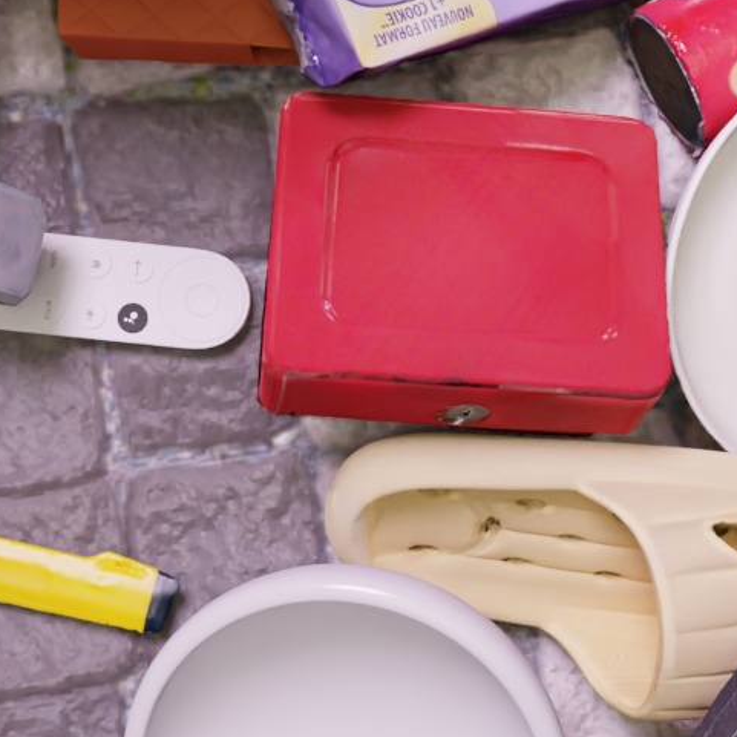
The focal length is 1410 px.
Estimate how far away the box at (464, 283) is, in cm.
56.5
